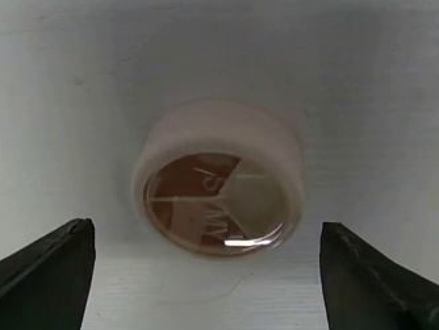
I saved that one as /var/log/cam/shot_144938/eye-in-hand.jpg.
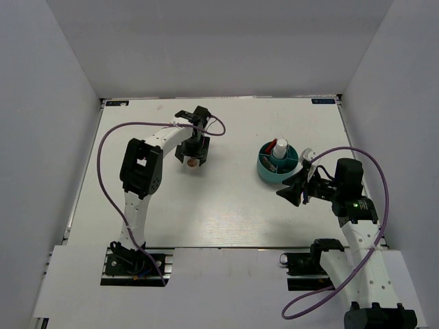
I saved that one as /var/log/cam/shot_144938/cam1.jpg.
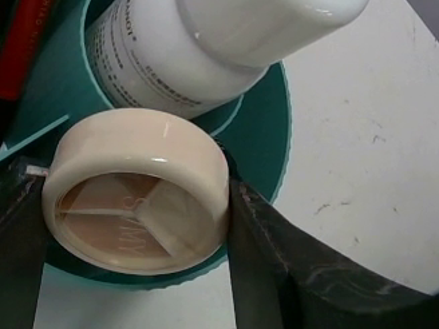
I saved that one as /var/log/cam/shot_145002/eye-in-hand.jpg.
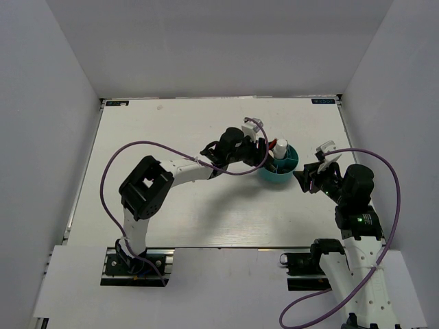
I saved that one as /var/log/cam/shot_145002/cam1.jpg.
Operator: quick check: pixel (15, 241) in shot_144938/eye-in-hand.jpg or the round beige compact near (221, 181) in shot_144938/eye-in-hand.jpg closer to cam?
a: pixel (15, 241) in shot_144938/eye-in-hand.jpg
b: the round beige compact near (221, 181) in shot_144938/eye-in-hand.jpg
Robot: b
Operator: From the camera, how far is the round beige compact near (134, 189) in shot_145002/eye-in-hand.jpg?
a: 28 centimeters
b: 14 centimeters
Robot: b
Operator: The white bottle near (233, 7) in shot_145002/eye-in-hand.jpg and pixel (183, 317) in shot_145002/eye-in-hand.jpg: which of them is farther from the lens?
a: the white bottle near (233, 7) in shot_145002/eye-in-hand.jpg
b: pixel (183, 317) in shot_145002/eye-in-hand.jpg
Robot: b
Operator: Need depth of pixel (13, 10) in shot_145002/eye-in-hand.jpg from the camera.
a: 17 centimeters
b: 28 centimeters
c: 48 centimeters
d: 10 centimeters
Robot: a
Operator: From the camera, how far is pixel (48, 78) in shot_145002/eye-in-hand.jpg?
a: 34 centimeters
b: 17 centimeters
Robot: b
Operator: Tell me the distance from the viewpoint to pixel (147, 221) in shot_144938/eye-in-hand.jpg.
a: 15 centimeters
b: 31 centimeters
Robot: a
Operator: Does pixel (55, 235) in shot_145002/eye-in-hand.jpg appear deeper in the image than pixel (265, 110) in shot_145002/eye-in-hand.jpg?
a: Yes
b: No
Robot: b
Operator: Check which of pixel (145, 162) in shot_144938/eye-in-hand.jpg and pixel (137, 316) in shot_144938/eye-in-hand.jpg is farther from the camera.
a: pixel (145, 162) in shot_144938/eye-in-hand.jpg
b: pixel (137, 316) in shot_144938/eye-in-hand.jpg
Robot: b
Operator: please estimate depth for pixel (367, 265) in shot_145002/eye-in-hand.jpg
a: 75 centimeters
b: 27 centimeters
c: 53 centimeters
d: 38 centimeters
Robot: d
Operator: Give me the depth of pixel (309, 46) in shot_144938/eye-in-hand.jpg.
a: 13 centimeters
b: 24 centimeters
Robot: a
